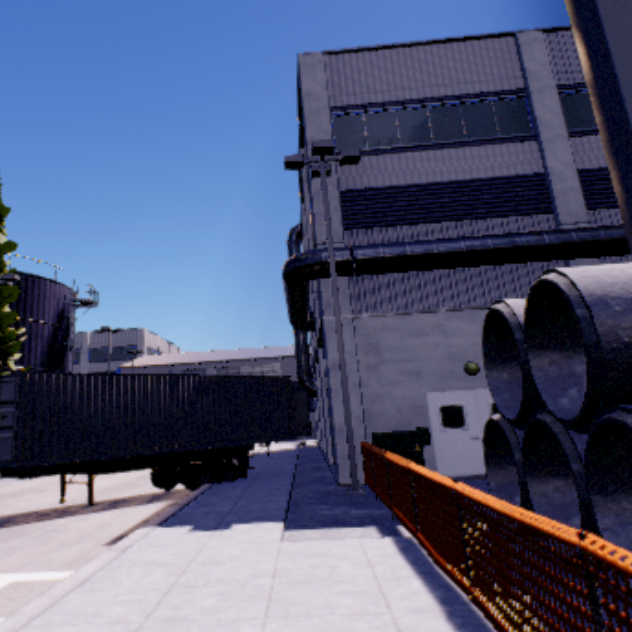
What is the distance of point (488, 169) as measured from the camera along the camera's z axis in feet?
67.7

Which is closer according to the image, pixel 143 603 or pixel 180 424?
pixel 143 603

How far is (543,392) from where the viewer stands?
28.8 ft

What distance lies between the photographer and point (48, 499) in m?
20.2

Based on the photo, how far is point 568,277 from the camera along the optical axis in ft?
25.1

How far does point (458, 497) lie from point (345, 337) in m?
12.8

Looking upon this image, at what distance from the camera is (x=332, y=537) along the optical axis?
1107 centimetres

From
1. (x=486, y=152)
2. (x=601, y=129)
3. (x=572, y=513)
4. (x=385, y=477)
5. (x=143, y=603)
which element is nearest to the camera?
(x=601, y=129)

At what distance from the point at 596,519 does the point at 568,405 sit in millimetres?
1496

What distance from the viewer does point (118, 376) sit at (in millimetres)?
17752

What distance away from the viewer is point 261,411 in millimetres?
22311

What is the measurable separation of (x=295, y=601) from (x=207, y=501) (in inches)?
365

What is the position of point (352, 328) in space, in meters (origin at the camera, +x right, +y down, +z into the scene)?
(1.08, 0.29, 19.43)

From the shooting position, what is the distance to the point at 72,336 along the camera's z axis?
43.4 metres

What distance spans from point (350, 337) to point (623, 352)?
12.5 metres

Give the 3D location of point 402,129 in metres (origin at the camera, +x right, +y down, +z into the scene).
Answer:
(3.05, -6.84, 20.96)

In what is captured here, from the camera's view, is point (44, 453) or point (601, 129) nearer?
point (601, 129)

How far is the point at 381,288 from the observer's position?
19885 mm

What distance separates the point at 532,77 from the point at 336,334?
38.2 ft

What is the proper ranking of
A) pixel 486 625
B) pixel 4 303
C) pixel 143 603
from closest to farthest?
pixel 486 625 < pixel 143 603 < pixel 4 303

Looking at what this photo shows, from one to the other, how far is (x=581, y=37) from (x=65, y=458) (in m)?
16.8

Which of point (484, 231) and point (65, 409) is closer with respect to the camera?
point (65, 409)

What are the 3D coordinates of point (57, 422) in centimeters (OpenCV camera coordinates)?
(-721, 288, 1606)
